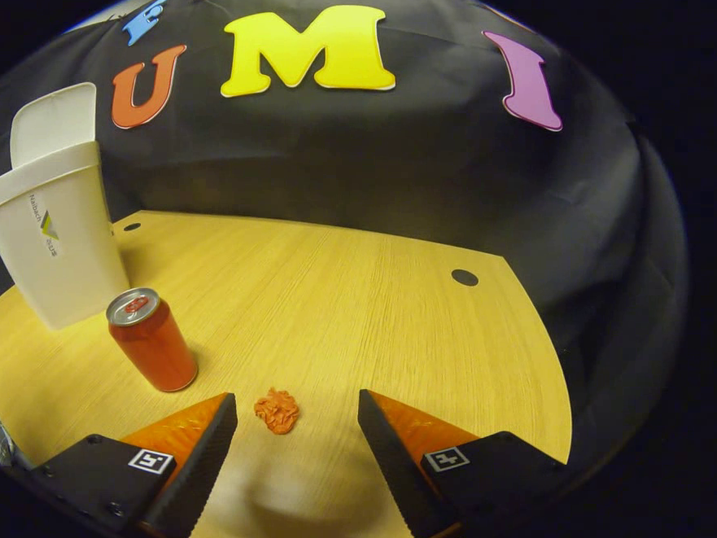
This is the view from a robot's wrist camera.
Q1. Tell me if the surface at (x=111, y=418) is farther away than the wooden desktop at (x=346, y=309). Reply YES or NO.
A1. NO.

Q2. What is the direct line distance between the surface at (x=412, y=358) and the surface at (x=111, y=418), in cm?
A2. 34.8 cm.

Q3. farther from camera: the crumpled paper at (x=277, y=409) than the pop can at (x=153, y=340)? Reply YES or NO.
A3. YES.

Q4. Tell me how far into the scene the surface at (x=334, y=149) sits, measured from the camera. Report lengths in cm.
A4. 45.4 cm.

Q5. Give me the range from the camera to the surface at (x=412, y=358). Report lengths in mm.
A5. 288 mm.

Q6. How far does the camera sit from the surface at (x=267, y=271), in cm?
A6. 40.2 cm.

